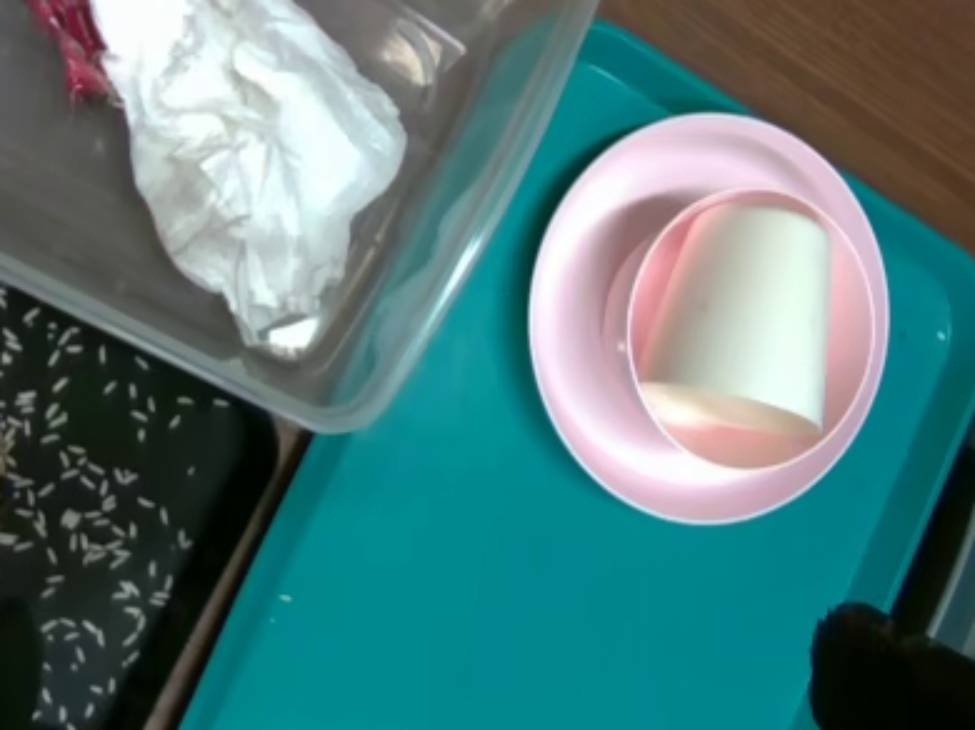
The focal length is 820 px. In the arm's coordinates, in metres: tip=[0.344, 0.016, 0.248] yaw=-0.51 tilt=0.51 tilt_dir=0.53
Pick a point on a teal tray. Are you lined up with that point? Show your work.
Teal tray: at (496, 636)
Going straight down, the gripper lands at: (266, 414)
Offset right in the image ≈ 0.104 m
Offset up in the image ≈ -0.104 m
Image right, in the arm's axes = (cos(yaw), sin(yaw)) = (cos(-0.51), sin(-0.51)) = (0.873, -0.488)
Image up, in the arm's axes = (-sin(yaw), cos(yaw)) = (0.488, 0.873)
Move = offset right × image right + offset up × image up = 0.104 × (0.873, -0.488) + (-0.104) × (0.488, 0.873) = (0.040, -0.142) m
Goal = tip + move = (0.344, 0.016) + (0.040, -0.142) = (0.384, -0.126) m
Length of the move = √(0.040² + (-0.142)²) = 0.148 m
Lined up (within 0.02 m)? 0.148 ≥ 0.02, so no
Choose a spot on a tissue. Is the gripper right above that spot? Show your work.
Tissue: at (268, 133)
Going straight down, the gripper lands at: (266, 414)
Offset right in the image ≈ -0.002 m
Offset up in the image ≈ 0.109 m
Image right, in the arm's axes = (cos(yaw), sin(yaw)) = (cos(-0.51), sin(-0.51)) = (0.873, -0.488)
Image up, in the arm's axes = (-sin(yaw), cos(yaw)) = (0.488, 0.873)
Move = offset right × image right + offset up × image up = -0.002 × (0.873, -0.488) + 0.109 × (0.488, 0.873) = (0.051, 0.096) m
Goal = tip + move = (0.344, 0.016) + (0.051, 0.096) = (0.395, 0.112) m
Length of the move = √(0.051² + 0.096²) = 0.109 m
Lined up (within 0.02 m)? 0.109 ≥ 0.02, so no
